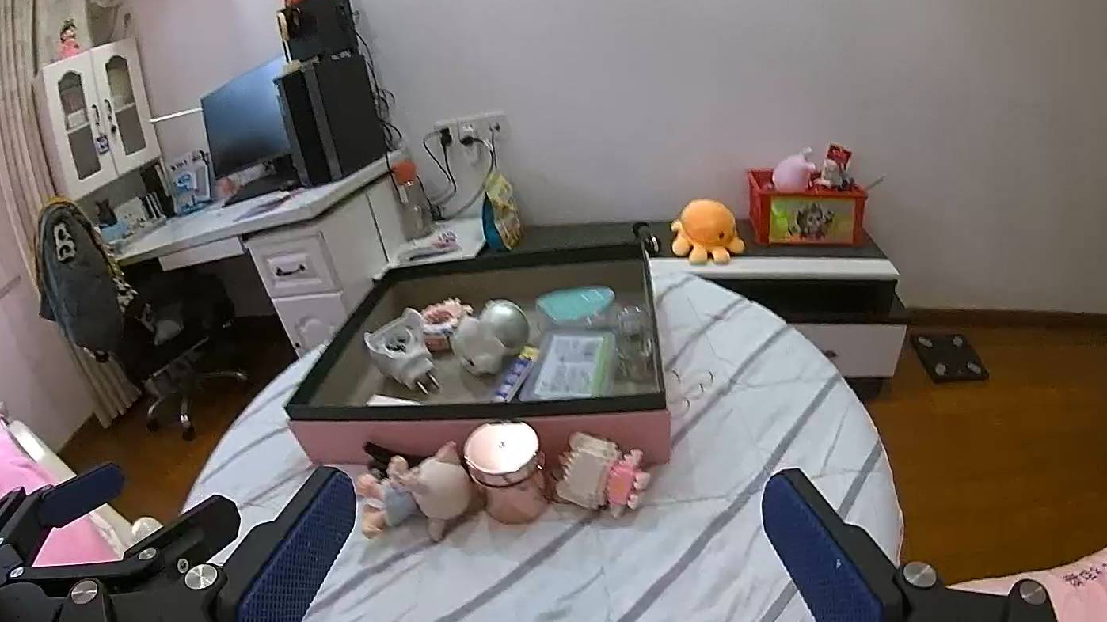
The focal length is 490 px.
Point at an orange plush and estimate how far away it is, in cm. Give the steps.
Location: (707, 226)
Opposite edges: (707, 199), (707, 259)
Apparent size = 259 - 199 = 60 px
Real size: about 15.4 cm
Depth = focal length * real size / apparent size = 490 * 15.4 / 60 = 125.8 cm
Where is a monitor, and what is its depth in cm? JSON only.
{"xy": [245, 130], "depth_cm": 141.3}
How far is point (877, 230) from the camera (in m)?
1.333
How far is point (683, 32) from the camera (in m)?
1.164
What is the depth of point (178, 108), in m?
1.568
